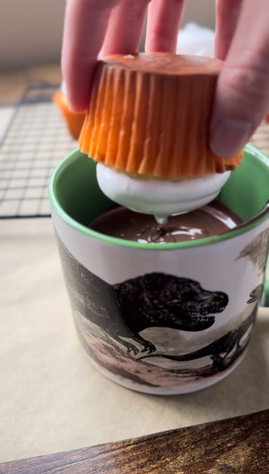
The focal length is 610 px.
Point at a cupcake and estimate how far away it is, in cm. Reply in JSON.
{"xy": [155, 131], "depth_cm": 24.7}
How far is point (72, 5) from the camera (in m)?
0.26
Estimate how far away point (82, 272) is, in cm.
27.8
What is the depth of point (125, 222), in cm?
35.0
